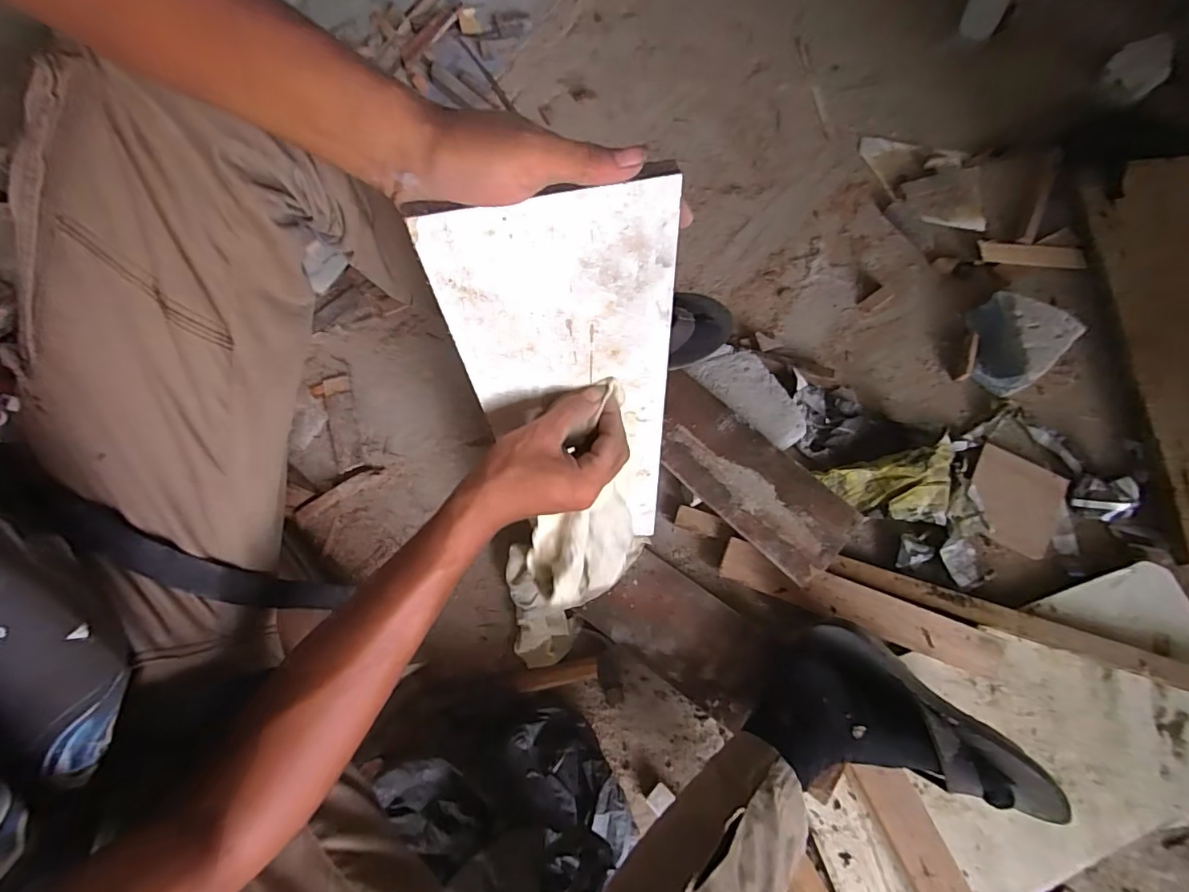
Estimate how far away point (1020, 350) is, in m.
0.724
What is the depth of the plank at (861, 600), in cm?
65.1
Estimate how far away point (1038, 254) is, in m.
0.837
